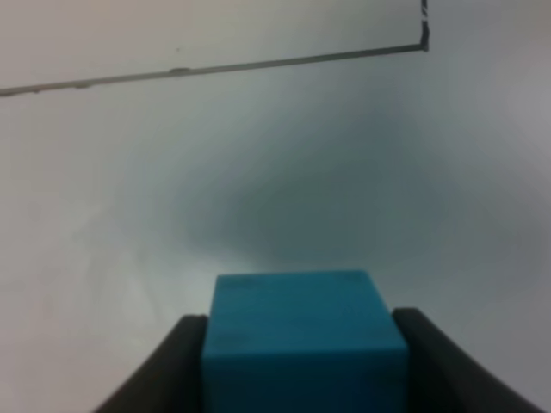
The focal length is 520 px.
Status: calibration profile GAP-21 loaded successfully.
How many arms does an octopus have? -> An octopus has eight arms.
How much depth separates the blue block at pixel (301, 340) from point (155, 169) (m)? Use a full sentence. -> The distance from the camera to point (155, 169) minus the distance to the blue block at pixel (301, 340) comes out to 0.104 m.
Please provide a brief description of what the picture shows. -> A teal block is positioned between two dark gripper fingers above a pale surface marked with a dark line that turns a corner.
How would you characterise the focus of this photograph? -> The image is somewhat soft and blurry.
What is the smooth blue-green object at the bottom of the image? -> A block
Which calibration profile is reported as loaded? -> The loaded calibration profile is GAP-21.
